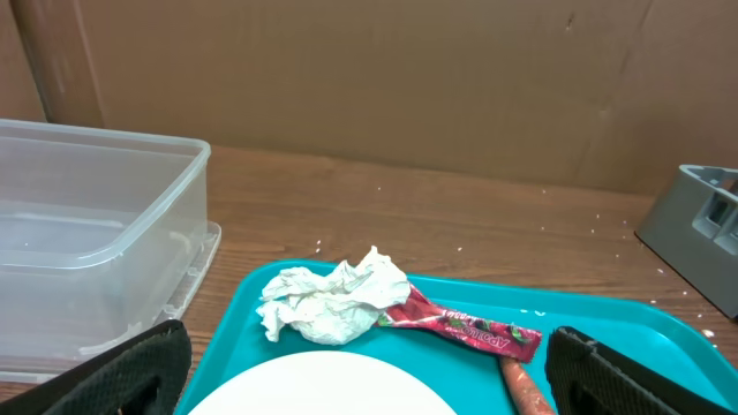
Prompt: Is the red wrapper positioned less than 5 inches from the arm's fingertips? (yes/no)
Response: No

